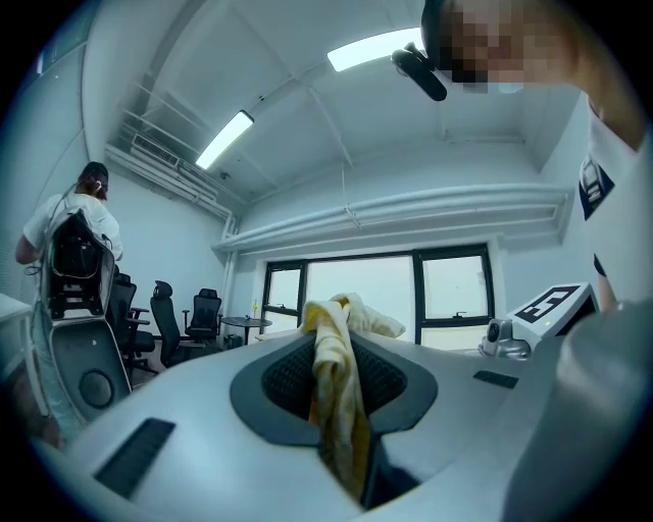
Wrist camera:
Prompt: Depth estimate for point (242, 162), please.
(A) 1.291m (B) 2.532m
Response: (B)

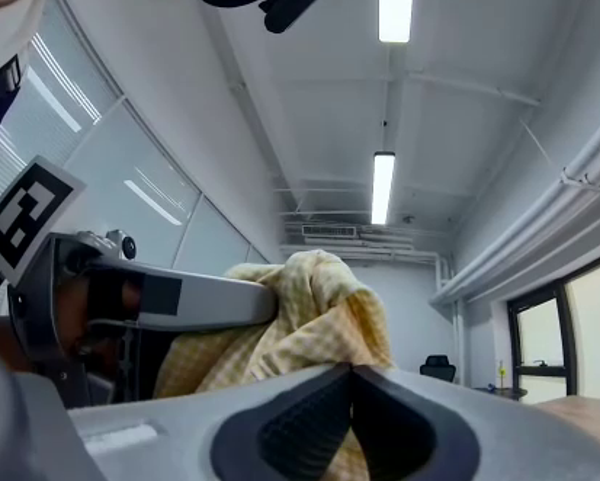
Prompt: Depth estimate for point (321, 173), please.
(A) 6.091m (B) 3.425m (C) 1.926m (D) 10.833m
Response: (B)

